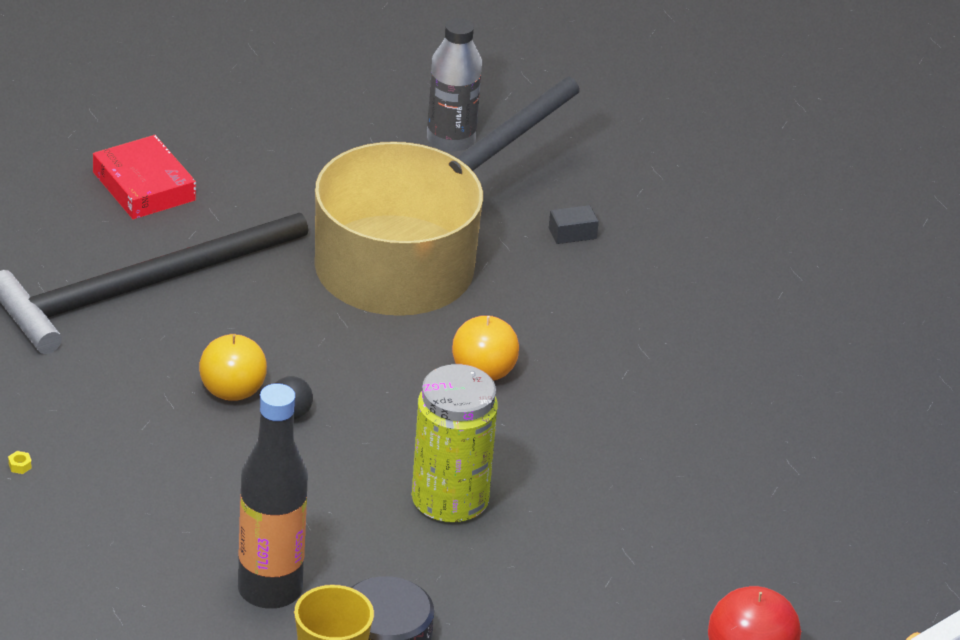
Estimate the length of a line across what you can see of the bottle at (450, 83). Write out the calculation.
True size ≈ 5.2 cm
Opposite edges: (430, 82), (479, 86)
Size in pixels = √((479 - 430)² + (86 - 82)²) = 49 px
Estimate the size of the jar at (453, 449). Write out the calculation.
True size ≈ 15.2 cm
Opposite edges: (448, 521), (460, 365)
Size in pixels = √((460 - 448)² + (521 - 365)²) = 156 px
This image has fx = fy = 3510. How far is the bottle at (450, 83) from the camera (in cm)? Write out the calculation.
Depth = focal length · true size / size in pixels = 3510 · 5.2 / 49 = 372.5 cm
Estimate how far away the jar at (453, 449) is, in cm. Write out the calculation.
Depth = focal length · true size / size in pixels = 3510 · 15.2 / 156 = 342.0 cm
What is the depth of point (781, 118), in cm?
386.6
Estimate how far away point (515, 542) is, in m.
3.30
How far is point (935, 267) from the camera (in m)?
3.67
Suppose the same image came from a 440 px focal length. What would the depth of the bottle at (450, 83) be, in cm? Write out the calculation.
Depth = focal length · true size / size in pixels = 440 · 5.2 / 49 = 46.7 cm
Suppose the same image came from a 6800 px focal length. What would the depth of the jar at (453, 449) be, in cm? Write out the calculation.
Depth = focal length · true size / size in pixels = 6800 · 15.2 / 156 = 662.6 cm
